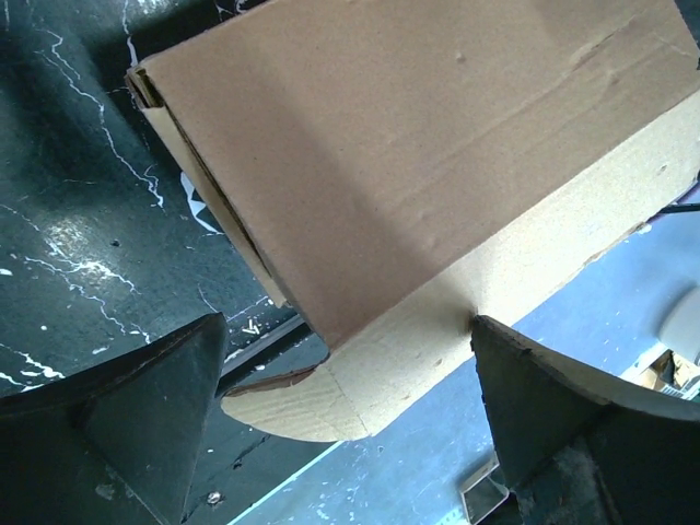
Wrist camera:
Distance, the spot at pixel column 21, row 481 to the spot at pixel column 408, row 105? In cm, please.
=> 12.3
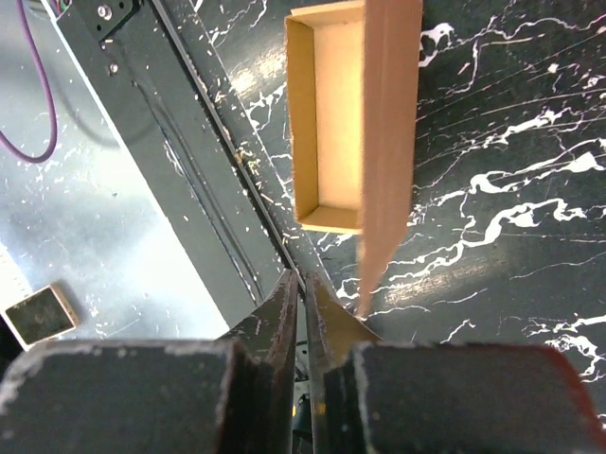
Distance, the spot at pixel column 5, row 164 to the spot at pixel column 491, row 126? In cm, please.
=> 62.9
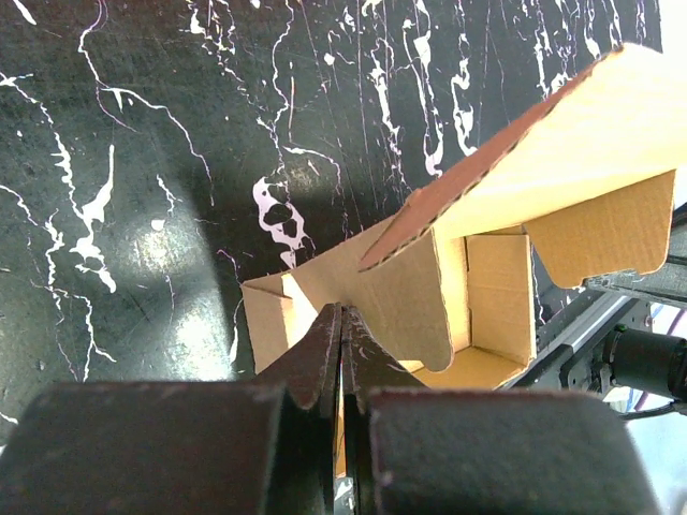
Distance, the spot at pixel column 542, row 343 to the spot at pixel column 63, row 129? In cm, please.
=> 40.8
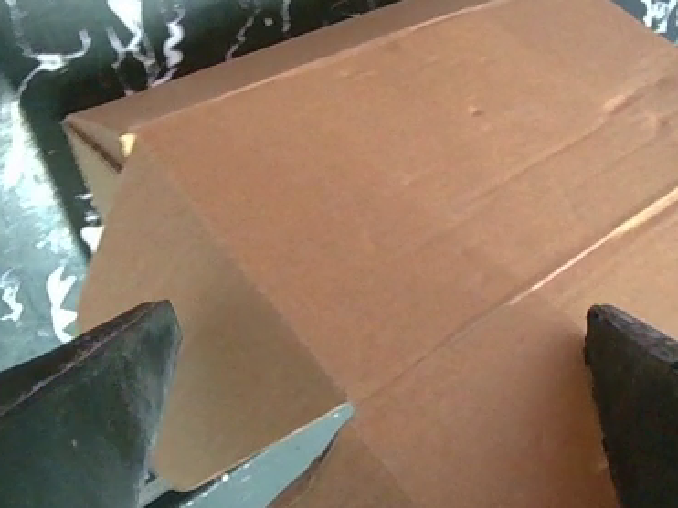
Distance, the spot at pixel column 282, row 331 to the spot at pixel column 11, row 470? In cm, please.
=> 6.4
